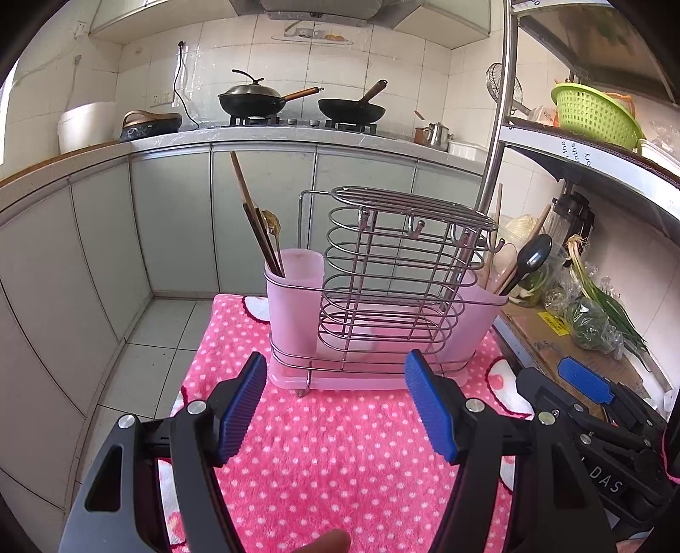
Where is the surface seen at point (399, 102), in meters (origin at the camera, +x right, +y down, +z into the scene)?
(0.356, -1.076, 1.209)

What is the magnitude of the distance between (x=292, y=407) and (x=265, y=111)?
114.9 cm

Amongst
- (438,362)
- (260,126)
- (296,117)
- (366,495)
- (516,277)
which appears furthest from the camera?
(296,117)

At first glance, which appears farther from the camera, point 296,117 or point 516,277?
point 296,117

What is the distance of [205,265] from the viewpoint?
1.04 meters

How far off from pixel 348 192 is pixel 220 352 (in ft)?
0.90

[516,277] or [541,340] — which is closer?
[516,277]

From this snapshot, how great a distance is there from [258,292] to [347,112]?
90.1cm

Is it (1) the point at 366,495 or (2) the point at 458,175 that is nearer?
(1) the point at 366,495

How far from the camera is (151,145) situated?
0.70 meters

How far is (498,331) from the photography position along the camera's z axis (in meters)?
0.49

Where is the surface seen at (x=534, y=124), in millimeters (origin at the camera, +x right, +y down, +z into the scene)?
(396, -331, 336)

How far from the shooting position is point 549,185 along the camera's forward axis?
64.5 cm

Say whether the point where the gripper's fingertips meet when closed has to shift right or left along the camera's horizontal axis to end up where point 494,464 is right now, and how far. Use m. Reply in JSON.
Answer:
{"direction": "right", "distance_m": 0.042}

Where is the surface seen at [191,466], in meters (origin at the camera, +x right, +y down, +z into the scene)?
(-0.038, 0.046, 0.048)

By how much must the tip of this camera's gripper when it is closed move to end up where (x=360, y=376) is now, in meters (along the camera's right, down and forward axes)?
(0.027, 0.071, 0.172)

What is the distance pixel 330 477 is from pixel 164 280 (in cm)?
117.6

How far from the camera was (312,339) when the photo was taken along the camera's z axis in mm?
287

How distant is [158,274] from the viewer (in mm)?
1016

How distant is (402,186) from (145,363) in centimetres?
122.9

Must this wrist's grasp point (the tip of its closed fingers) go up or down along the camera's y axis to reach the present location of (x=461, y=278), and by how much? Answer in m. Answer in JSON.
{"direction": "up", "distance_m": 0.044}

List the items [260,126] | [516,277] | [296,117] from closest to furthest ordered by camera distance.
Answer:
[516,277] < [260,126] < [296,117]

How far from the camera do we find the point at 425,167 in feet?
3.03

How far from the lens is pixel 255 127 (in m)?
0.76

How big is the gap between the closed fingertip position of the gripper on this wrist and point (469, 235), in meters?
0.17

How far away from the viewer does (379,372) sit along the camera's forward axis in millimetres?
308

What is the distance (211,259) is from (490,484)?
3.779 ft
